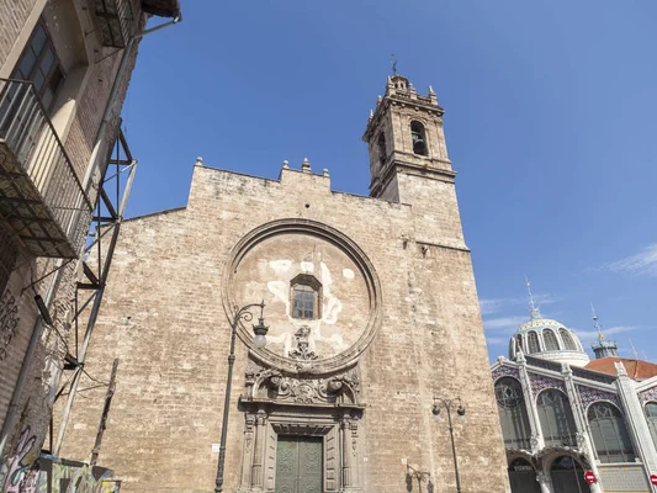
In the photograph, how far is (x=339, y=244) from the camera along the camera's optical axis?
54.3ft

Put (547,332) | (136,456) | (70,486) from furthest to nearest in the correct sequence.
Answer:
1. (547,332)
2. (136,456)
3. (70,486)

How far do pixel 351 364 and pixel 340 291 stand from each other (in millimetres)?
2675

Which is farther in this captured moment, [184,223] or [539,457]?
[539,457]

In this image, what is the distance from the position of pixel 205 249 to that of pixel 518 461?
27213 millimetres

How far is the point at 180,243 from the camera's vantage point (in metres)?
14.1

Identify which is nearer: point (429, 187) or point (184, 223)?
point (184, 223)

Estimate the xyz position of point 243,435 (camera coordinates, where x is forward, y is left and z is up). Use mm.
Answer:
(12301, 2365, -5256)

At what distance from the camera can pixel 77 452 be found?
10.7m

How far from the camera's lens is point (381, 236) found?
1716 cm

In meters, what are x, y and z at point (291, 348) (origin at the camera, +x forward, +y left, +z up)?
(14.10, 1.18, -3.23)

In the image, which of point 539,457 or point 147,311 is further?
point 539,457

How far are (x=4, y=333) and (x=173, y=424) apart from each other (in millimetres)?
7505

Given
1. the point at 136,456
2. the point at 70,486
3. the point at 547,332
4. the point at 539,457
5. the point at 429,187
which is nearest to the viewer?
the point at 70,486

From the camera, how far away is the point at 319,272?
51.8ft

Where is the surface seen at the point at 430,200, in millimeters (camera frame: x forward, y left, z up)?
(18992, -4354, 1970)

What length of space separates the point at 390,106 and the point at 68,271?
1776cm

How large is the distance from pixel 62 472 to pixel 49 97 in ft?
18.7

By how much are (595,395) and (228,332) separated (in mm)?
24223

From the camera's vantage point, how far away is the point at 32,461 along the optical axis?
6.17 m

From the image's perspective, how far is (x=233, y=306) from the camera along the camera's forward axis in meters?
14.0

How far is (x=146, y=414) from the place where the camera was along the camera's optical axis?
11591 millimetres

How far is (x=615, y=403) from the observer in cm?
2607
